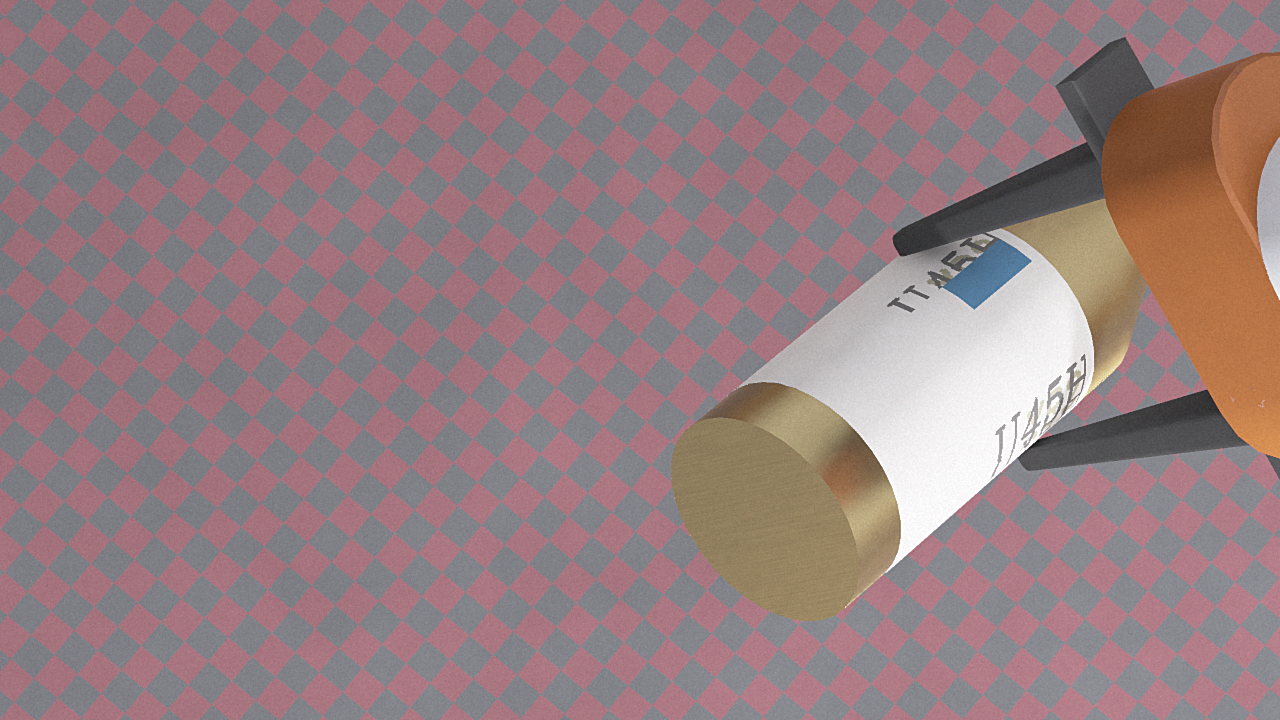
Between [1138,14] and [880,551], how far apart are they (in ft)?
1.387

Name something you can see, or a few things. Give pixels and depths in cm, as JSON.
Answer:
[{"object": "bottle", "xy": [903, 407], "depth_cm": 103.6}]

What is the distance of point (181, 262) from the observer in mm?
1414

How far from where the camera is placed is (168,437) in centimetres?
140.6

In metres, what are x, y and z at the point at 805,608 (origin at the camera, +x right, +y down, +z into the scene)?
(0.036, 0.054, 1.046)

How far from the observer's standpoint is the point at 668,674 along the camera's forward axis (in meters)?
1.392

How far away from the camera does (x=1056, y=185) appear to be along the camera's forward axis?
102.4 cm

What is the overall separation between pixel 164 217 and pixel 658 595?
18.3 centimetres

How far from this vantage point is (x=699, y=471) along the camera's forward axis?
1.045 meters

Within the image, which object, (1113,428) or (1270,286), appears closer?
(1270,286)

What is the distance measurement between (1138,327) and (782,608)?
376 mm

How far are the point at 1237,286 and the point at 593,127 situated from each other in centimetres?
45.6

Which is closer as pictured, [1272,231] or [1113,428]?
[1272,231]

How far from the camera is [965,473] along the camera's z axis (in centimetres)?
104.9

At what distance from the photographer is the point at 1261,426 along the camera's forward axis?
1.002m

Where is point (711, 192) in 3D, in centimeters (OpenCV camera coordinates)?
(2.1, -4.9, 141.3)

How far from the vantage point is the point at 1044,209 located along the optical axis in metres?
1.031

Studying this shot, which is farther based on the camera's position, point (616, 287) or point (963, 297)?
point (616, 287)
